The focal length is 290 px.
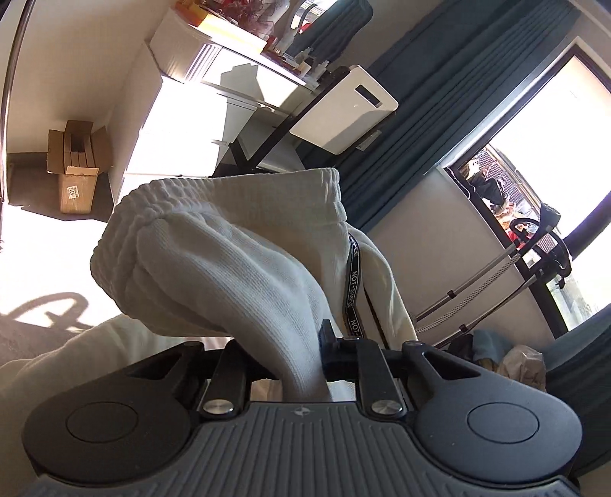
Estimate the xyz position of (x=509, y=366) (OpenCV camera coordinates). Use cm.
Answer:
(90.2, 48.3, 93.1)

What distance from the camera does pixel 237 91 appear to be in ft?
2.372

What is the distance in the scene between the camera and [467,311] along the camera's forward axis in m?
1.302

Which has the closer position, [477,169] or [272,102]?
[272,102]

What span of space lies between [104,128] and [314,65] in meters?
0.955

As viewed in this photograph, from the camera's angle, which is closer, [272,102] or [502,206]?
[272,102]

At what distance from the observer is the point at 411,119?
51.51 inches

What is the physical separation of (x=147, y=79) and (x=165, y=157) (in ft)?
0.845

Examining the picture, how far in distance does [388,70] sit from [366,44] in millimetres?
208

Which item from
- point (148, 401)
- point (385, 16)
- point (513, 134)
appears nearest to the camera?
point (148, 401)

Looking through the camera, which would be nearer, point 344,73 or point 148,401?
point 148,401

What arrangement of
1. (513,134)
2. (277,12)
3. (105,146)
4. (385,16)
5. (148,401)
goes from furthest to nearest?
(513,134)
(385,16)
(105,146)
(277,12)
(148,401)

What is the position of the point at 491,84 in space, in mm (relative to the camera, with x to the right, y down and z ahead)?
(959, -865, 1015)

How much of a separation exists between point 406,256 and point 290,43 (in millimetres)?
1207

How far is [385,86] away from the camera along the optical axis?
4.467ft

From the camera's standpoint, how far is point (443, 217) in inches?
53.74

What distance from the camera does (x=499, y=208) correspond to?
138.0 cm

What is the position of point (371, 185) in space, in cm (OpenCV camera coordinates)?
(37.5, -38.0, 148.8)

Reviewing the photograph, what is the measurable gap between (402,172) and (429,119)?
0.333 meters

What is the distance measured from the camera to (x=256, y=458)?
45mm

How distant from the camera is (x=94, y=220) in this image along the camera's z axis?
0.830m

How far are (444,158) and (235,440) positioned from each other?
1579 mm

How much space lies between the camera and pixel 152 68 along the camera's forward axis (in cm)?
59.7
